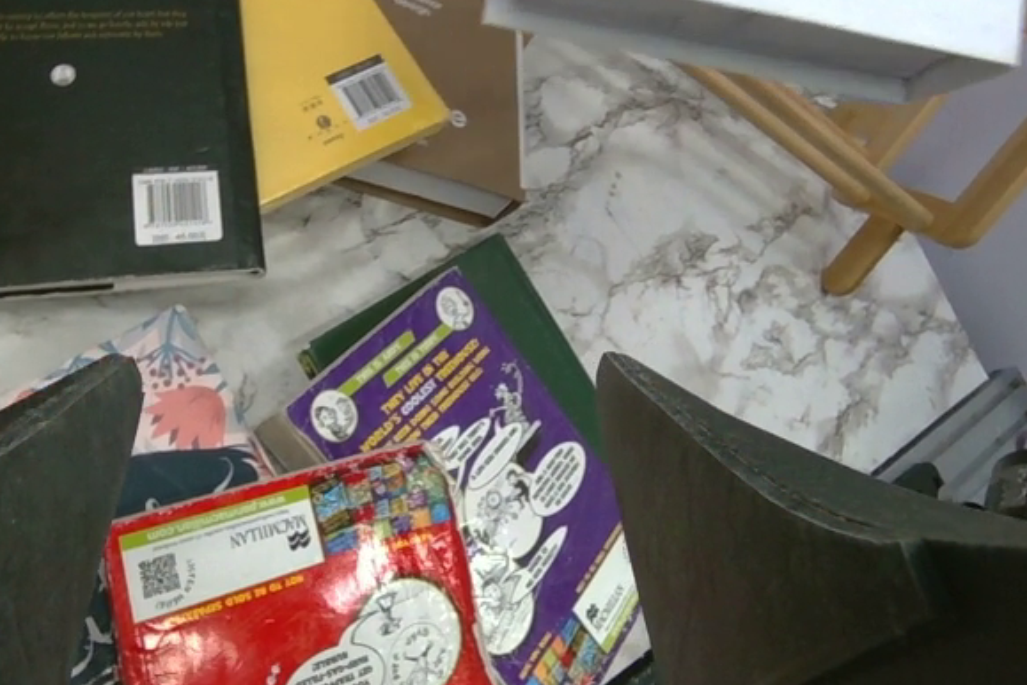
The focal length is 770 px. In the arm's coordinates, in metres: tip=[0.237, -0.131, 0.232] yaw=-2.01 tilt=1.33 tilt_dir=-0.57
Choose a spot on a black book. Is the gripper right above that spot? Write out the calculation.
Black book: pixel (61, 71)
Spot straight below the gripper: (169, 489)
Gap right in the image ≈ -0.066 m
Gap up in the image ≈ 0.172 m
Image right, in the arm's axes = (cos(yaw), sin(yaw)) = (cos(-2.01), sin(-2.01)) = (-0.425, -0.905)
Image up, in the arm's axes = (-sin(yaw), cos(yaw)) = (0.905, -0.425)
Move = gap right × image right + gap up × image up = -0.066 × (-0.425, -0.905) + 0.172 × (0.905, -0.425) = (0.184, -0.013) m
Goal = tip + move = (0.237, -0.131) + (0.184, -0.013) = (0.421, -0.144) m
Distance to move = √(0.184² + (-0.013)²) = 0.184 m
Lined up (within 0.02 m)? 0.184 ≥ 0.02, so no
